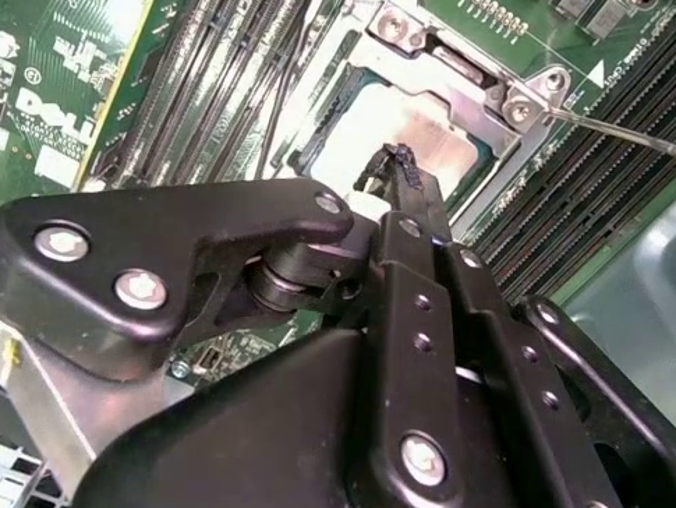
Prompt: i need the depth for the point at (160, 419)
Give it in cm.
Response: about 6.6 centimeters

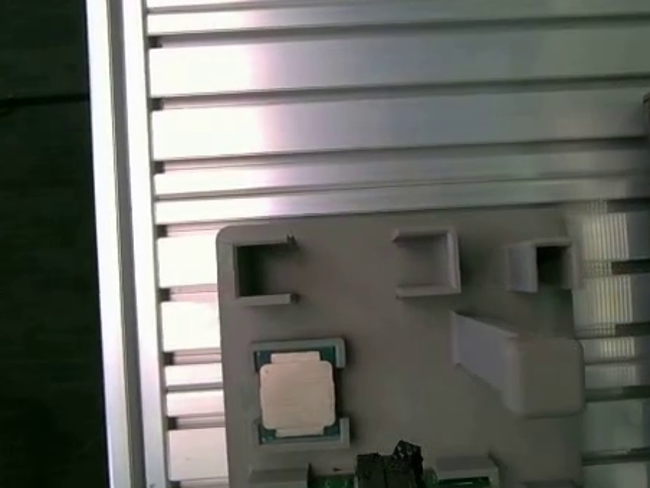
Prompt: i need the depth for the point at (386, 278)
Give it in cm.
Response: about 34.9 centimeters

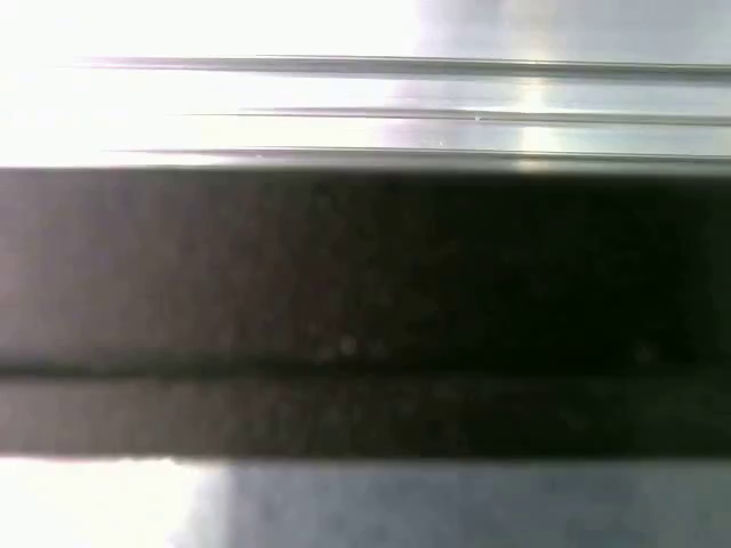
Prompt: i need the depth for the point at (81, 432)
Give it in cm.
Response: about 16.7 centimeters

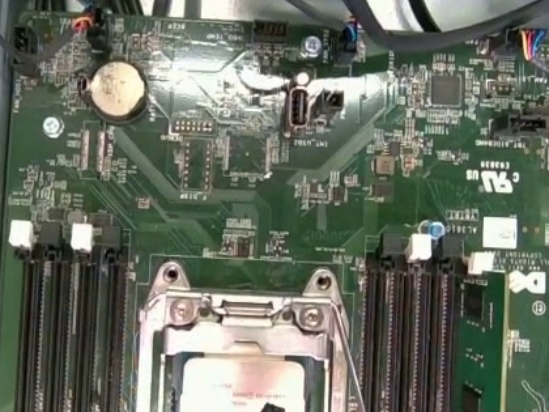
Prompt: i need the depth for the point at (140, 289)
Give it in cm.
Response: about 18.5 centimeters

